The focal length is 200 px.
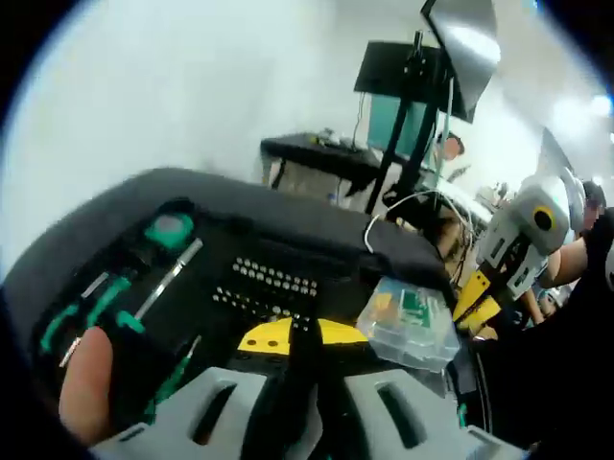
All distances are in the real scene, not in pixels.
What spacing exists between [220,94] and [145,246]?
0.62 m

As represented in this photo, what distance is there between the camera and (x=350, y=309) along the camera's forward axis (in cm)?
15.7

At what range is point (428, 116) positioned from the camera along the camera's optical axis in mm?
439

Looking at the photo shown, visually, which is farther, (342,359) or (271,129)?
(271,129)

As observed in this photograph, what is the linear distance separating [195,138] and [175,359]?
635mm

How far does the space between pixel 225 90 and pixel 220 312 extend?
723 millimetres

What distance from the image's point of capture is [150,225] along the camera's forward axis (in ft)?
0.56

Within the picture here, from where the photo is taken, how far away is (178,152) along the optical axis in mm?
472

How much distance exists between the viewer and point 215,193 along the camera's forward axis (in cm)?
31.8

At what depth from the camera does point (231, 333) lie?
4.52 inches

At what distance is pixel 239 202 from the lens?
0.999 ft

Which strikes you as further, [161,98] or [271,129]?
[271,129]

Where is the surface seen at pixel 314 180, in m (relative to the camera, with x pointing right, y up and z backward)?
(0.025, 0.447, -1.817)

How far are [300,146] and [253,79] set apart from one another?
433 millimetres

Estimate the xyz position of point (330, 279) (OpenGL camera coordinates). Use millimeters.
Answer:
(18, -46, -183)

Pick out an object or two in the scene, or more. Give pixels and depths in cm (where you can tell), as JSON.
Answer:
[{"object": "clear plastic parts case", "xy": [411, 321]}, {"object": "open toolbox", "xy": [217, 266], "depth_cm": 16.1}]

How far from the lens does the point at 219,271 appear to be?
0.517 ft

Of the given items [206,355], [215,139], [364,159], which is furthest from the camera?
[364,159]
